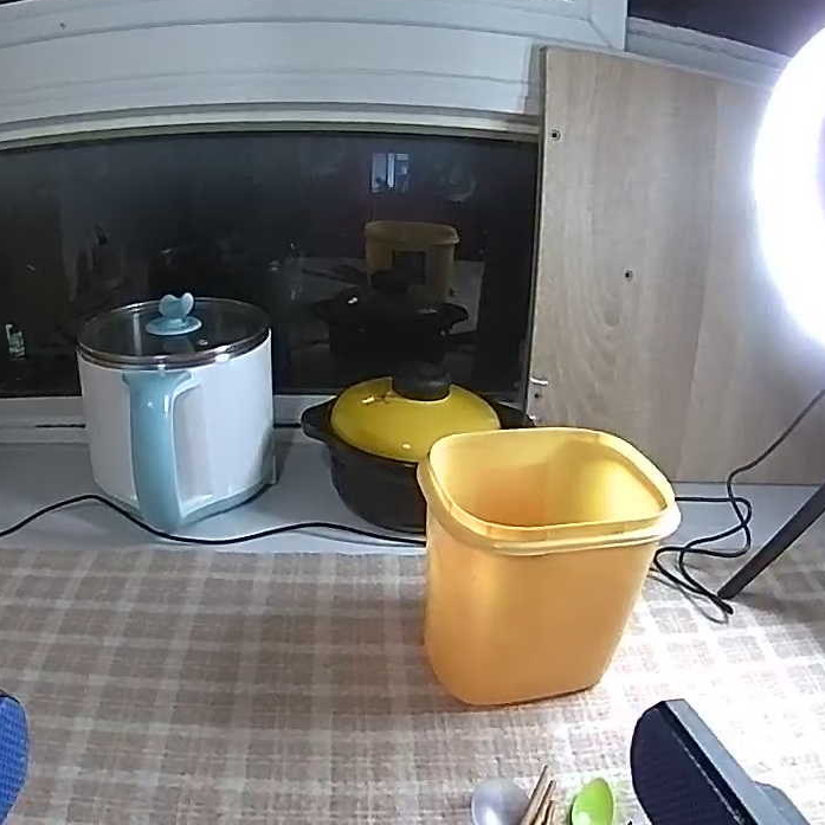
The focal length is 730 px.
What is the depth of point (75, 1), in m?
0.53
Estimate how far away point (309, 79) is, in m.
0.57
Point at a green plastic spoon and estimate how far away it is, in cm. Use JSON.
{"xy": [592, 811], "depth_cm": 36.0}
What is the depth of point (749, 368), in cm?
64.6
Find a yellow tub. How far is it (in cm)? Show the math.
Location: (559, 501)
Edges: (547, 427), (554, 695)
Apparent span = sqrt((554 - 547)**2 + (695 - 427)**2) = 268 px
Real span ~ 17.3 cm
Depth = focal length * real span / apparent span = 730 * 17.3 / 268 = 47.1 cm
